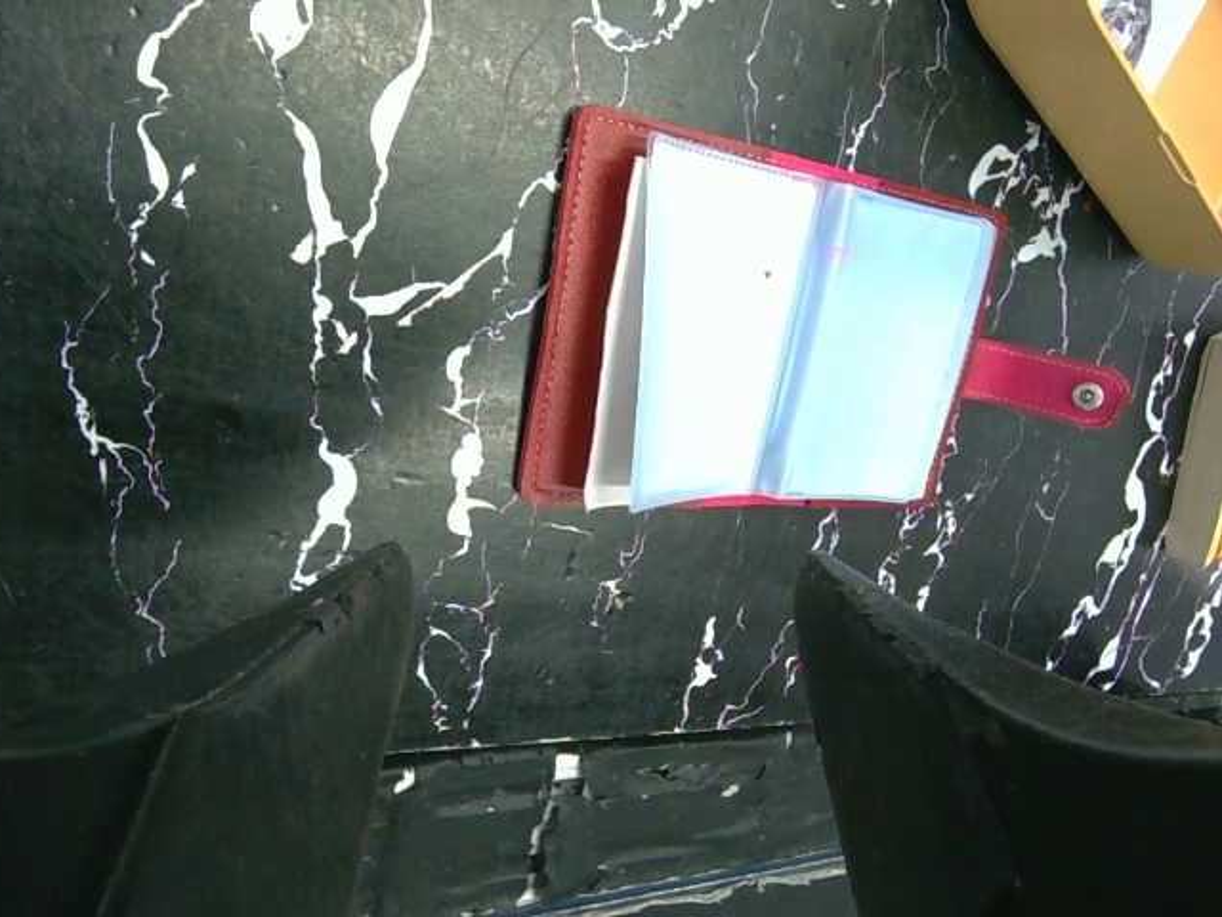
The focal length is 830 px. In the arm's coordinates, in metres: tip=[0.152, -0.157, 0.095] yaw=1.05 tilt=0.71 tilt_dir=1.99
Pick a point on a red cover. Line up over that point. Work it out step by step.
Red cover: at (1012, 377)
Spot straight below the gripper: (464, 444)
Offset right in the picture: about 0.195 m
Offset up in the picture: about 0.001 m
Picture right, in the arm's axes = (cos(yaw), sin(yaw)) = (cos(1.05), sin(1.05)) = (0.498, 0.867)
Picture up, in the arm's axes = (-sin(yaw), cos(yaw)) = (-0.867, 0.498)
Move = offset right * picture right + offset up * picture up = 0.195 * (0.498, 0.867) + 0.001 * (-0.867, 0.498) = (0.096, 0.170) m
New position = tip + move = (0.152, -0.157) + (0.096, 0.170) = (0.248, 0.013) m
Length of the move = sqrt(0.096^2 + 0.170^2) = 0.195 m
Lined up before the move (within 0.02 m)? 0.195 >= 0.02, so no
